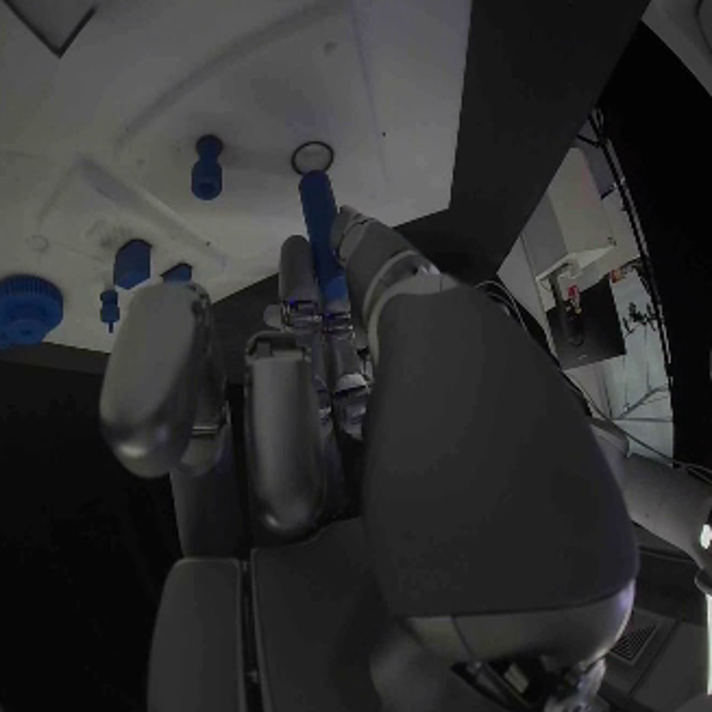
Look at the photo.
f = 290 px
### Give me the depth of the long blue peg at 318,229.
Approximately 0.14m.

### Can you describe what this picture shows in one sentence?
A dark grey robotic hand holds a long blue rod near a ring on a white surface, with several other blue parts lying nearby.

### How far does the small blue peg at 207,162 lie from the point of view of this shot?
Roughly 0.11m.

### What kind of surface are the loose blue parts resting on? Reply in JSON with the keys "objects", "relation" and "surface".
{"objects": "loose blue parts", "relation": "on", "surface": "white surface"}

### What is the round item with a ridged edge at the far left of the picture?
A blue gear

### What's the depth to the surface at 281,140?
Maybe 0.12m.

### I'd like the distance from the camera to the surface at 427,75.
0.11m from the camera.

